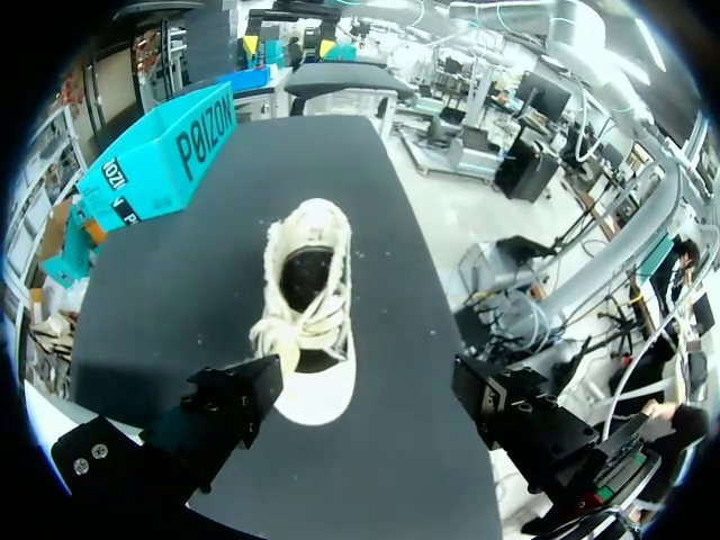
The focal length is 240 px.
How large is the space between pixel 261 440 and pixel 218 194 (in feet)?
1.304

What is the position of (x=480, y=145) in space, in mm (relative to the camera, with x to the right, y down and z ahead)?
(993, -1122, 1654)

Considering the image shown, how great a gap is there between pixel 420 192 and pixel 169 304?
5.569 ft

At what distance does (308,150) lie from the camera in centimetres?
46.9

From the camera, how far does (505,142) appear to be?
213.9 cm

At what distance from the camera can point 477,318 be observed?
39.89 inches

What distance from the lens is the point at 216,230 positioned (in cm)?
31.4

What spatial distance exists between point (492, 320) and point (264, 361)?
110.6 centimetres

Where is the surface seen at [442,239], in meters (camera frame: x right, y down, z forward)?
(0.479, -0.229, 1.417)

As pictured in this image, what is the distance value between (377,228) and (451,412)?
277 millimetres

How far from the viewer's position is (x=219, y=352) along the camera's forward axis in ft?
0.736

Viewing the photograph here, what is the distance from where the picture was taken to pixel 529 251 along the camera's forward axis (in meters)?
0.928

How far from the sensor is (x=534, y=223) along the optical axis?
180.4 cm

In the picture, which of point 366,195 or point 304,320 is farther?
point 366,195

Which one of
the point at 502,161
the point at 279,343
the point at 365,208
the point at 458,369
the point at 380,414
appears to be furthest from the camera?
the point at 502,161

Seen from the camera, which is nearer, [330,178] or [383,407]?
[383,407]

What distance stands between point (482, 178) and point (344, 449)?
2.301 meters

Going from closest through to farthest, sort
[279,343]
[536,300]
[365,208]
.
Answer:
1. [279,343]
2. [365,208]
3. [536,300]

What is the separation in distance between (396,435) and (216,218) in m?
0.399

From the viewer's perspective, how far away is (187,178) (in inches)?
12.96

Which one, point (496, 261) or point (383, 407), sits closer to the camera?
point (383, 407)

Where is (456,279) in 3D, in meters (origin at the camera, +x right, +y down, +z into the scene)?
(0.498, 0.020, 1.247)

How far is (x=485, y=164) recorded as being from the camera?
1.741m
